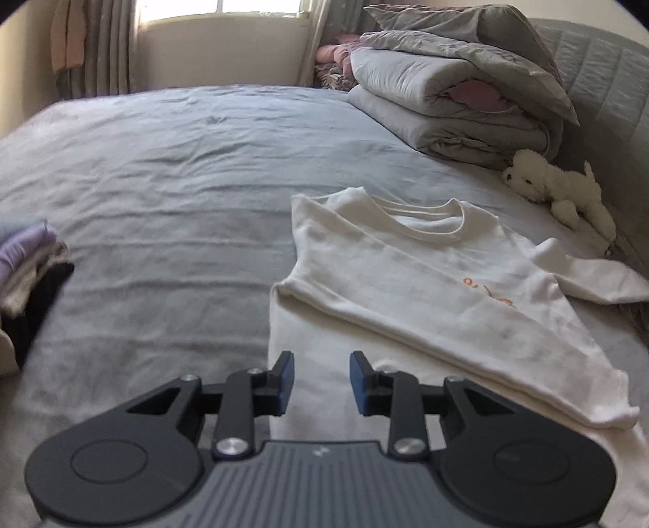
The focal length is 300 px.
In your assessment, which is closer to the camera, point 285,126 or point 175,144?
point 175,144

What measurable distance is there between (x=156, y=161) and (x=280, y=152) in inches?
8.10

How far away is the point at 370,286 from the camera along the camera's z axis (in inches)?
9.63

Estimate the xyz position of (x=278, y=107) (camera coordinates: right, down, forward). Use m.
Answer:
(-0.119, -0.514, 0.760)

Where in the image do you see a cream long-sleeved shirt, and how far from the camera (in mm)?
(406,284), 254 mm

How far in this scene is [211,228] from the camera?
0.285 m

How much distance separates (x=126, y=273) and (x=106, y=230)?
0.084 metres

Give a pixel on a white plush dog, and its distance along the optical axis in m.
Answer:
(560, 187), 0.463 m

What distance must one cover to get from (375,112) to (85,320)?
2.789 feet

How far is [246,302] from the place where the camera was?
0.221 metres

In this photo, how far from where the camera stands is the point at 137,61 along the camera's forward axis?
4.743 ft

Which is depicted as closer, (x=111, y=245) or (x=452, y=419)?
(x=452, y=419)

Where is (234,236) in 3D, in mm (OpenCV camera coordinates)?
(-82, -46, 278)

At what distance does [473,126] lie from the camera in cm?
56.8

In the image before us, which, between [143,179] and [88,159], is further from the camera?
[88,159]

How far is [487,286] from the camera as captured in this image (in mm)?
273

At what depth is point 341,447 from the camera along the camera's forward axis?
6.0 cm

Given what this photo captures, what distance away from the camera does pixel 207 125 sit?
0.560m

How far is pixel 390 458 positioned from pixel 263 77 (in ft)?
7.935
